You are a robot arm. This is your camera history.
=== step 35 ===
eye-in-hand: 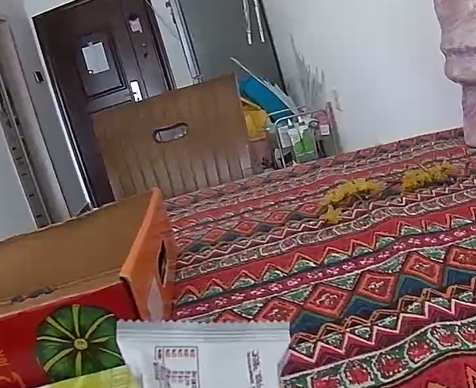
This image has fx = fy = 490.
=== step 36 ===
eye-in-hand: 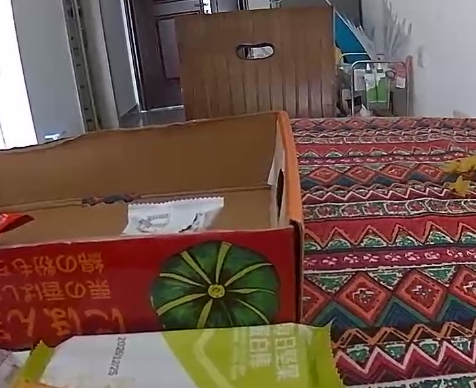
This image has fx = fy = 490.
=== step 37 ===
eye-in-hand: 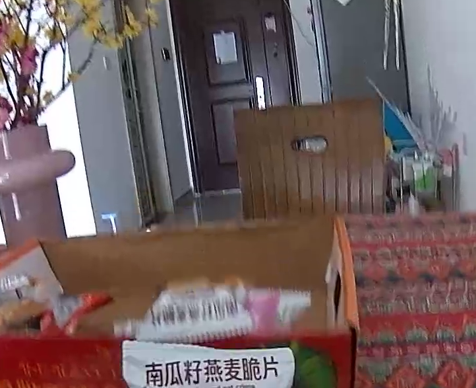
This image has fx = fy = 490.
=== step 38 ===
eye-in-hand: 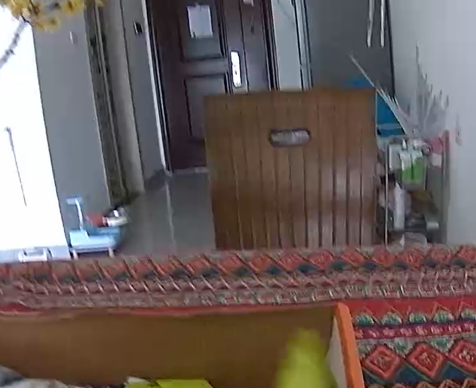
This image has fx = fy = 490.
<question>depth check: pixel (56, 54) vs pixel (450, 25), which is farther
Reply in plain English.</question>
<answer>Pixel (56, 54) is more distant.</answer>
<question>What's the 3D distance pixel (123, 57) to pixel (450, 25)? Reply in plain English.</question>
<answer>That's roughly 2781 mm.</answer>
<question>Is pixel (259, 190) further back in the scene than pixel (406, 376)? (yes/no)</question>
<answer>yes</answer>
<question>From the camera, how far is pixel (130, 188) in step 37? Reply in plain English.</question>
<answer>The depth is 3584 mm.</answer>
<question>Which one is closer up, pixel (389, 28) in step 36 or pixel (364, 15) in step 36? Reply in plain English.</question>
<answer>Pixel (389, 28) in step 36 is closest.</answer>
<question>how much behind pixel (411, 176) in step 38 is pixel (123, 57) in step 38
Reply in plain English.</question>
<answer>1993 mm farther.</answer>
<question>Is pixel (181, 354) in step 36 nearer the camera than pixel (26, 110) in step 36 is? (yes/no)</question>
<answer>yes</answer>
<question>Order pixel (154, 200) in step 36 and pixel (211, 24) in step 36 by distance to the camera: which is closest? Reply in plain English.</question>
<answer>It's pixel (154, 200) in step 36.</answer>
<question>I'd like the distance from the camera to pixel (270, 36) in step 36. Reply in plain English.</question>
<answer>1183 mm, roughly.</answer>
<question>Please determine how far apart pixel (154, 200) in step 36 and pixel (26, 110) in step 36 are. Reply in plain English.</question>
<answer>About 2631 mm apart.</answer>
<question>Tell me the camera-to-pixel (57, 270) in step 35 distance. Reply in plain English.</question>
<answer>It's 477 mm away.</answer>
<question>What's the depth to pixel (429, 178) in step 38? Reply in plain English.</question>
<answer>Approximately 1932 mm.</answer>
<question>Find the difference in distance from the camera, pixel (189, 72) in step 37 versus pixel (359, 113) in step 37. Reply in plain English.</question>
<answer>Around 3634 mm, I think.</answer>
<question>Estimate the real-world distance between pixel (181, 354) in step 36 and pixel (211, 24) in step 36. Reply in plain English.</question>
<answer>Looks like 1116 mm.</answer>
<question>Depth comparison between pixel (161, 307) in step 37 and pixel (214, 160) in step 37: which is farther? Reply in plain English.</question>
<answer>I think pixel (214, 160) in step 37.</answer>
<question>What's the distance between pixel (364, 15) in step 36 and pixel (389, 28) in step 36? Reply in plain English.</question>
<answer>My estimate is 604 mm.</answer>
